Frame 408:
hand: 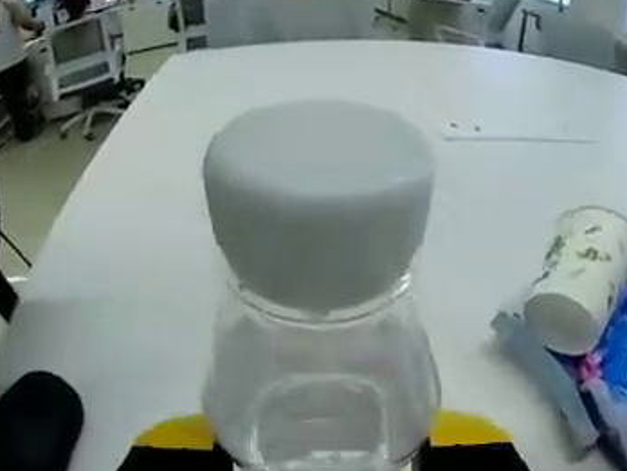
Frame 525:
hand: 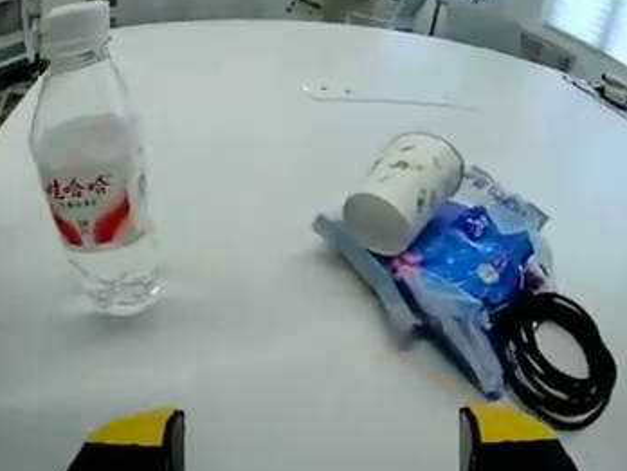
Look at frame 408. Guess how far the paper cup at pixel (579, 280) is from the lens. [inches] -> 6.7
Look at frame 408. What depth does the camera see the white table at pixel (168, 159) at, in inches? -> 16.0
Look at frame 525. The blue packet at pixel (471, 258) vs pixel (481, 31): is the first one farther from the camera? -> no
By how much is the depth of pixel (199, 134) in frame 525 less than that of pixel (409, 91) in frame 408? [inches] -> 7.4
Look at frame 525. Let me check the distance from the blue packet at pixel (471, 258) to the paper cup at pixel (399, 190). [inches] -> 3.3
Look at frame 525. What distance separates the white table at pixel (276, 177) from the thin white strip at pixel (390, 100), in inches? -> 11.3
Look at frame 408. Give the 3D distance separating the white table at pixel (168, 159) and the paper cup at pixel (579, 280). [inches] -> 15.9
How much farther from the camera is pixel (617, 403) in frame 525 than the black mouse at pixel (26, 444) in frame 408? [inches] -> 2.3
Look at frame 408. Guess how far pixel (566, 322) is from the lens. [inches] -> 6.8
